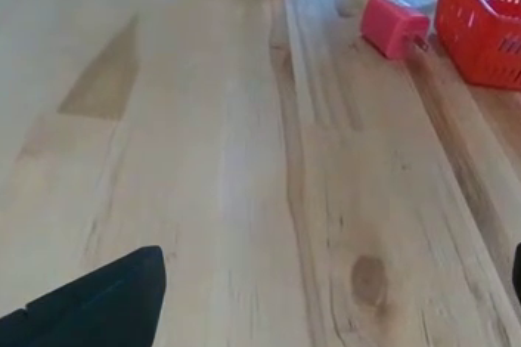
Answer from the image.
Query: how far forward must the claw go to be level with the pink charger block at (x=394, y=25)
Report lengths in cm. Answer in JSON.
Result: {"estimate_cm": 26.4}
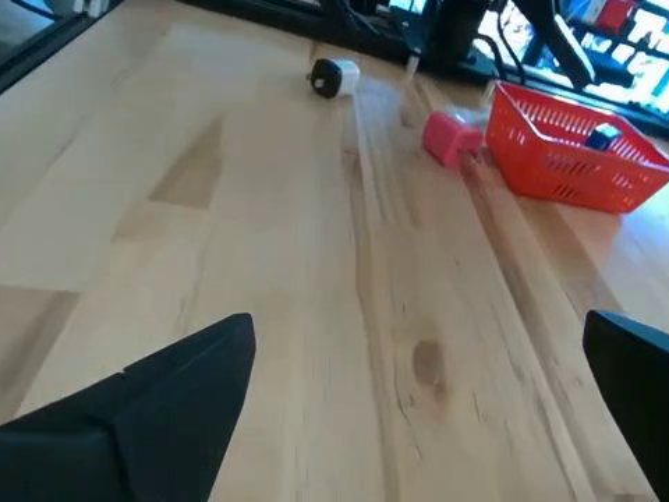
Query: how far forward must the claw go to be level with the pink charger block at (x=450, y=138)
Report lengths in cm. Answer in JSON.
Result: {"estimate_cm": 28.1}
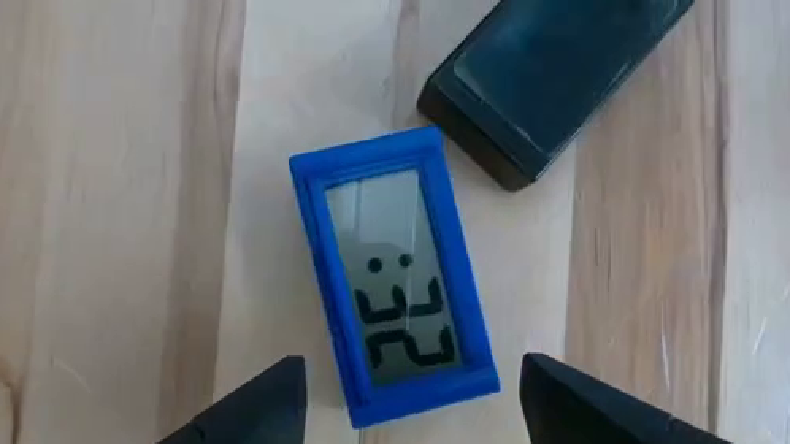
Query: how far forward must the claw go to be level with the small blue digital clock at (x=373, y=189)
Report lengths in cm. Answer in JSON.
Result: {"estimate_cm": 1.9}
